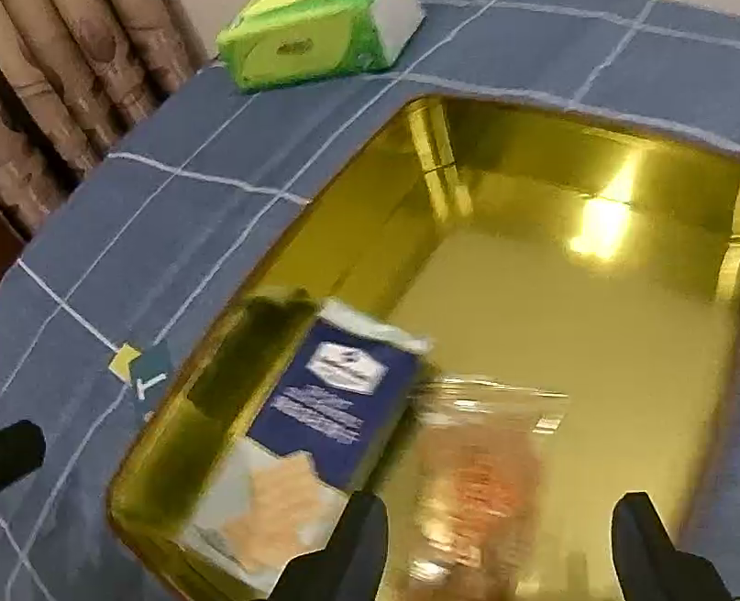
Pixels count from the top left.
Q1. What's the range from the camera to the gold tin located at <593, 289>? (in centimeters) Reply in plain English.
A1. From where the picture was taken, the gold tin located at <593, 289> is about 22.2 centimeters away.

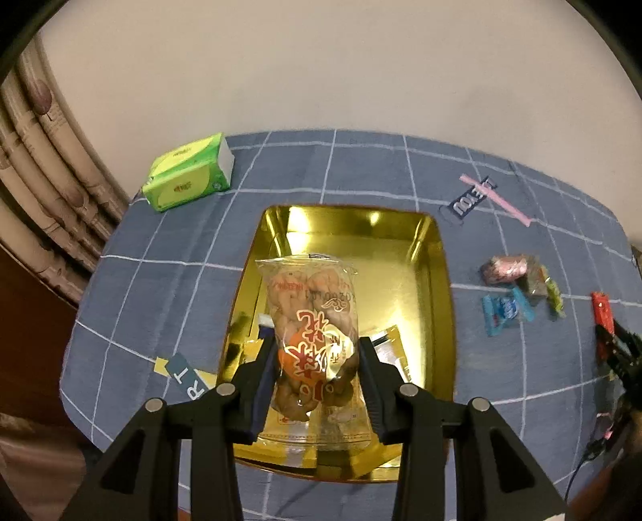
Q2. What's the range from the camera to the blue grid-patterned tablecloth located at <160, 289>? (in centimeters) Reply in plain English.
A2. From where the picture was taken, the blue grid-patterned tablecloth located at <160, 289> is about 26.3 centimeters away.

